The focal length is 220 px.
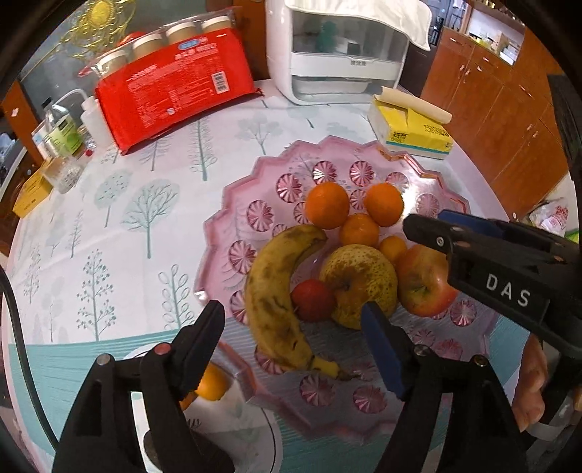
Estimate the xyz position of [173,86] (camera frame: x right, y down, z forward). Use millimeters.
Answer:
(-195, -269, 266)

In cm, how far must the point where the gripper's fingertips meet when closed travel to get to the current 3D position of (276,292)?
2.4

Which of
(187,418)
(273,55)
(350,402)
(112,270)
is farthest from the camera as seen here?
(273,55)

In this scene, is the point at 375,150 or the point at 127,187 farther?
the point at 127,187

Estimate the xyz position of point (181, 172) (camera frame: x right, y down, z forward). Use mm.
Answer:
(-157, -108, 286)

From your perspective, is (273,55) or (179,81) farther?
(273,55)

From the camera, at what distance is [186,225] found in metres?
0.247

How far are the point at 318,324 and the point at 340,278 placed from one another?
0.187 ft

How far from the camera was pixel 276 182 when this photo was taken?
20.9 centimetres

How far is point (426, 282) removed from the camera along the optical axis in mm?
151

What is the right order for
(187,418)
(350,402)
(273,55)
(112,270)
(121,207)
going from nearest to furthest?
(350,402) < (187,418) < (112,270) < (121,207) < (273,55)

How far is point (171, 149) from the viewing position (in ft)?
1.020

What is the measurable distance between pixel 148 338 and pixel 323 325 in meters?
0.182

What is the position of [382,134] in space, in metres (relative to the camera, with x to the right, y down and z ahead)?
(0.149, -0.179, 0.305)

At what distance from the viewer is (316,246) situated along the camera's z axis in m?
0.206

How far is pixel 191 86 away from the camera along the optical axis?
0.931ft

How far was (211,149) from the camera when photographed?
0.306 metres

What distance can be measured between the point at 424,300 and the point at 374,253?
60 mm

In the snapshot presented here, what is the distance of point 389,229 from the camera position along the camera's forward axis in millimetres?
234

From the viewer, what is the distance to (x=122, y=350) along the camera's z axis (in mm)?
178

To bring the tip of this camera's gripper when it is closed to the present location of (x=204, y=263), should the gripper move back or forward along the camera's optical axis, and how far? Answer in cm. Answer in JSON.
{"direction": "forward", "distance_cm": 2.3}

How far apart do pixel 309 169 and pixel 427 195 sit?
0.448 feet

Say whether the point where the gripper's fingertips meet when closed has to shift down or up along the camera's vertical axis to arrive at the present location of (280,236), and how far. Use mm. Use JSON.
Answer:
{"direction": "up", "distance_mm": 43}

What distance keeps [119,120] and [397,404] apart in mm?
513

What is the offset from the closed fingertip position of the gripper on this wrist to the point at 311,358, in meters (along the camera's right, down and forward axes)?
(0.015, 0.044, 0.013)

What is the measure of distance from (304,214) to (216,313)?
0.153m
